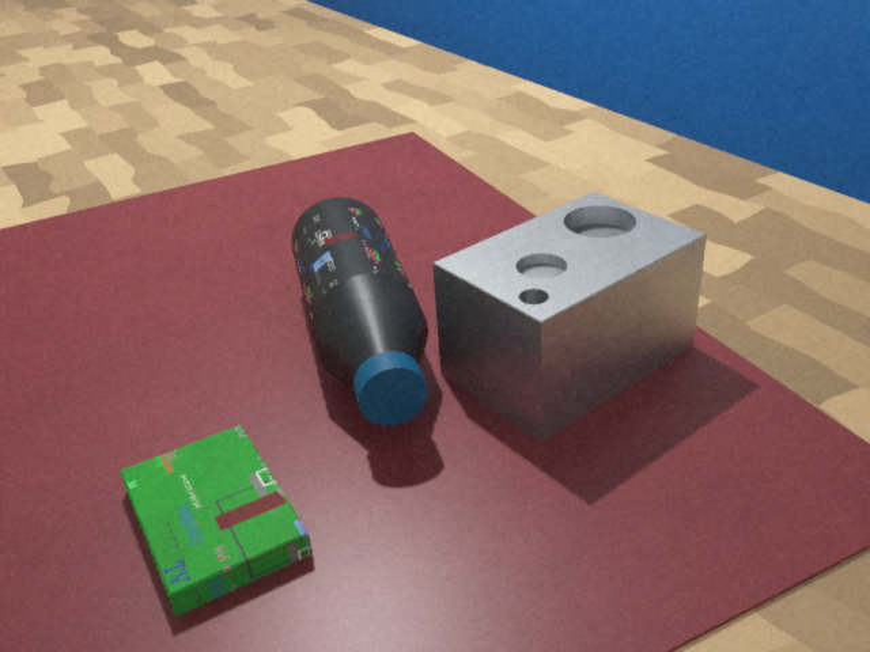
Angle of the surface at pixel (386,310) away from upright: 61°
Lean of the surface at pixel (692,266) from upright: 0°
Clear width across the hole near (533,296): 0.5 inches
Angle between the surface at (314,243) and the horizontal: 38°
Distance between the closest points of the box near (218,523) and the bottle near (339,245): 1.8 inches
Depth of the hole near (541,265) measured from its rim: 0.2 inches
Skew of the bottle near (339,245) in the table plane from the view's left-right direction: 76°
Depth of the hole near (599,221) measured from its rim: 0.4 inches
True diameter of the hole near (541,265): 0.9 inches
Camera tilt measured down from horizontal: 33°
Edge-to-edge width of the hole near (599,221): 1.4 inches
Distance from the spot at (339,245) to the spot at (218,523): 6.2 inches
